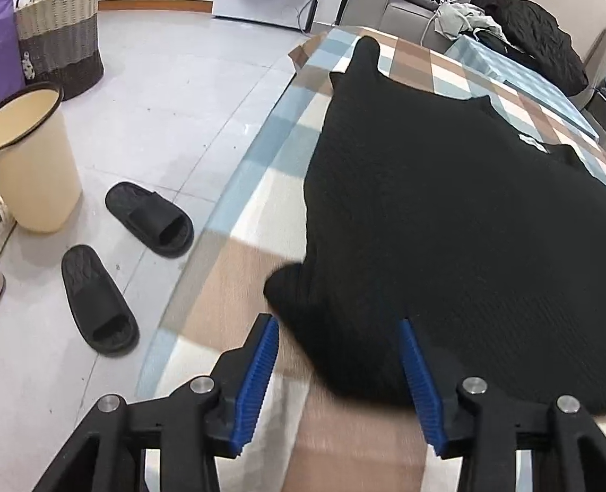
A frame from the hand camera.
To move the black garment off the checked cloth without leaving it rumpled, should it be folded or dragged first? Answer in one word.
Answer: Folded
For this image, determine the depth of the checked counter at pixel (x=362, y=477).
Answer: Approximately 14.5cm
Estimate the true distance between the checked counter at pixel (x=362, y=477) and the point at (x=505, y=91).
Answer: Approximately 73.6cm
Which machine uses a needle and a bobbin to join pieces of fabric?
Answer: A sewing machine
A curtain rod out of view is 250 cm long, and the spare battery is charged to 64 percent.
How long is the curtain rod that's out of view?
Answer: 250 cm
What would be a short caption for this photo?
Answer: Gripper reaching toward a black garment
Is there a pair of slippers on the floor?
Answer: Yes, a black pair
